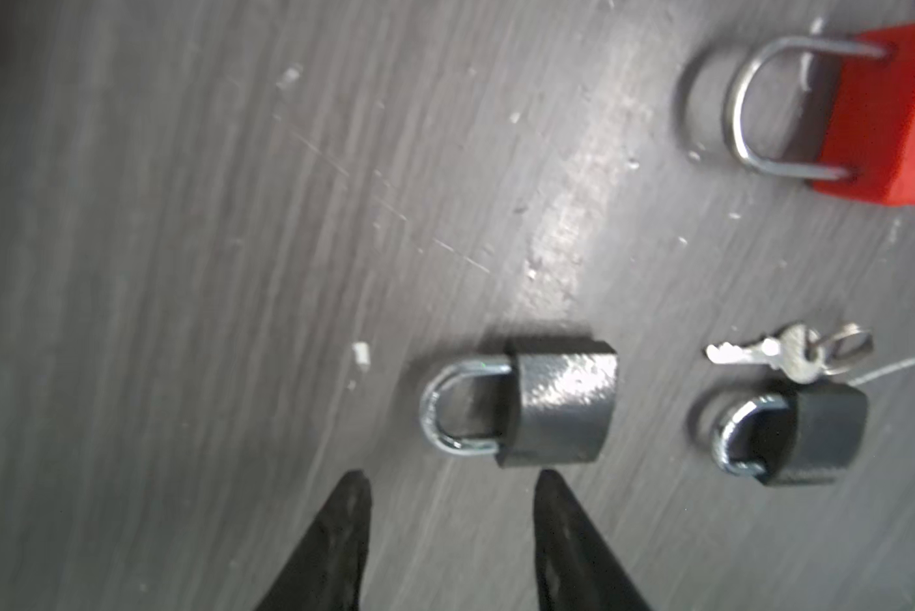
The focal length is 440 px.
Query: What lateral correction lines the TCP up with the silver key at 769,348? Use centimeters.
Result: right 9.9 centimeters
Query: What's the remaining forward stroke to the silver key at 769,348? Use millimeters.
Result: ~44 millimeters
